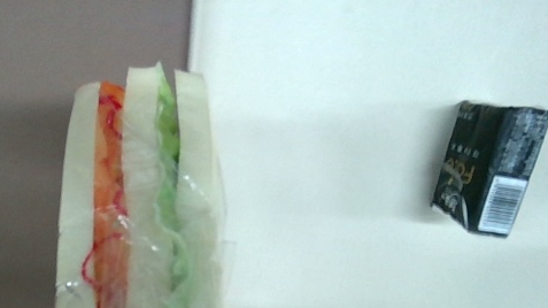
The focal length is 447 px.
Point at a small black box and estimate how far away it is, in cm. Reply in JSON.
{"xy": [491, 167], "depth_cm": 24.7}
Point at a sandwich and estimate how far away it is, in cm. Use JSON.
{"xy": [139, 275], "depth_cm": 11.5}
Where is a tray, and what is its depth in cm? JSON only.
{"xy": [328, 68], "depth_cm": 28.5}
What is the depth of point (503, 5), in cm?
27.4
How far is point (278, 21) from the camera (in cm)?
27.6
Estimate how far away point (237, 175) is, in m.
0.30
